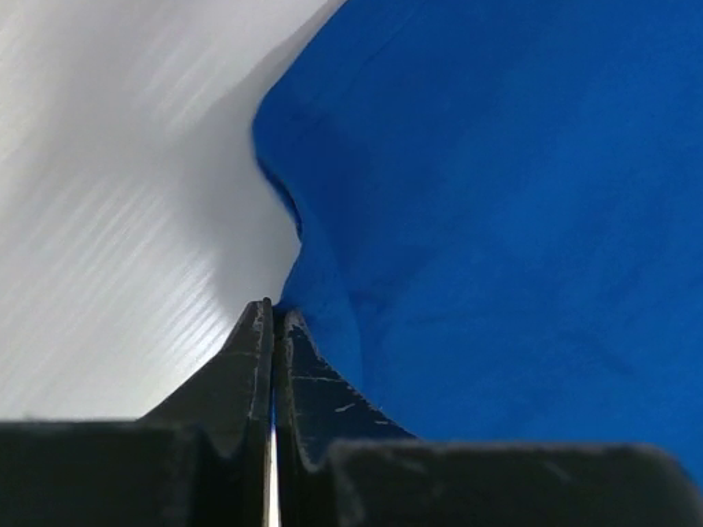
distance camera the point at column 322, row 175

192 mm

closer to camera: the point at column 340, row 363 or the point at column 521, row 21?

the point at column 521, row 21

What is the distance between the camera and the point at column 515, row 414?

261 mm

